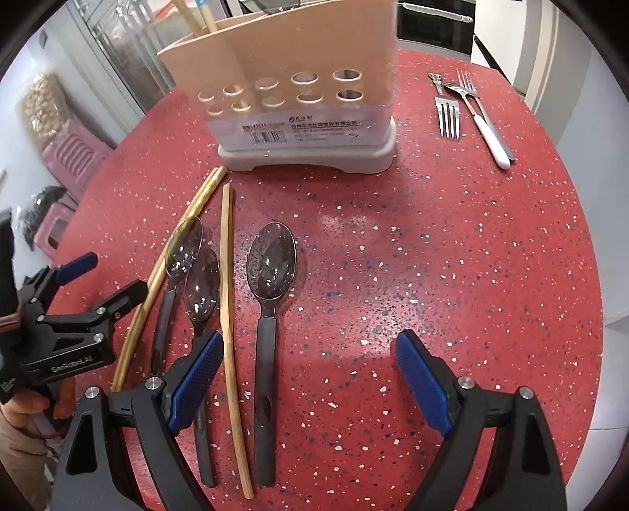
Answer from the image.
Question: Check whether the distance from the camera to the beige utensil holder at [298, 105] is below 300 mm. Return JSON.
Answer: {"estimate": true}

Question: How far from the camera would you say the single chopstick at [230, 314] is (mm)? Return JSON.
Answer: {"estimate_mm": 148}

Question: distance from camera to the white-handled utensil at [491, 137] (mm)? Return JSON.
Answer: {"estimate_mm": 159}

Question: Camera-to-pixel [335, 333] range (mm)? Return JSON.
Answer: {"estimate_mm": 134}

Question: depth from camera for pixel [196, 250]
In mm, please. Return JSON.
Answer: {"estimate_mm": 167}

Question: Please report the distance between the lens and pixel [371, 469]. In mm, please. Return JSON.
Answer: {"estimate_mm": 97}

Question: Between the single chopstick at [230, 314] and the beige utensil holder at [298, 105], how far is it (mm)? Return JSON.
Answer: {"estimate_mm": 142}

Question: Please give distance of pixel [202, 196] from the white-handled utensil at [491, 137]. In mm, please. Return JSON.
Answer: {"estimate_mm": 282}

